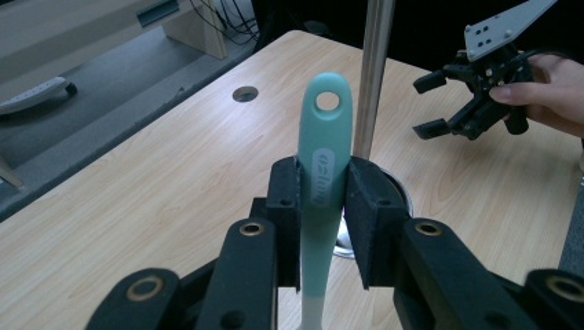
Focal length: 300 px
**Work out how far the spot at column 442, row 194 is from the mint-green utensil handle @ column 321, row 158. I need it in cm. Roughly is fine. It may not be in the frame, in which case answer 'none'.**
35 cm

